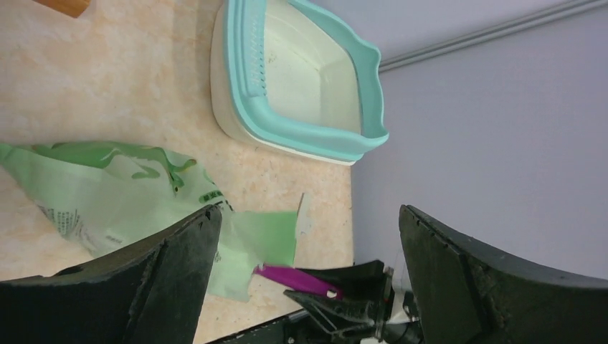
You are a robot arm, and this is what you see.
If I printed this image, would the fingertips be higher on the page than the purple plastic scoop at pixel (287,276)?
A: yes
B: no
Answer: A
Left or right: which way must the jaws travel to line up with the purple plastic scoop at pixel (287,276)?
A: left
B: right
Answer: A
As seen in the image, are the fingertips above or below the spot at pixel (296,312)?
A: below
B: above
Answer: B
